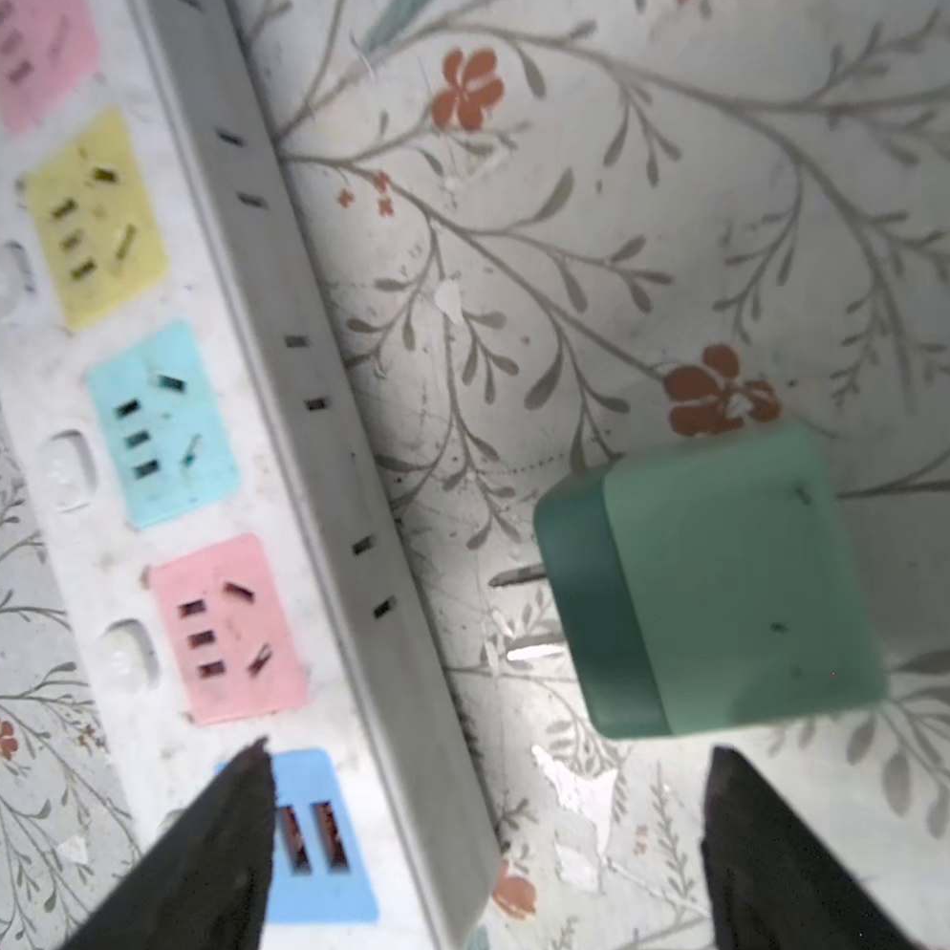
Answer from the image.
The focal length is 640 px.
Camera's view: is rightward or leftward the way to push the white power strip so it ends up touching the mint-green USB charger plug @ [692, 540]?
Rightward.

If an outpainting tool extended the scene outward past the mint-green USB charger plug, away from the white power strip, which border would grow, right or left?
Right.

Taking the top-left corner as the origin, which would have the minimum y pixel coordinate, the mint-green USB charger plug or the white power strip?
The mint-green USB charger plug.

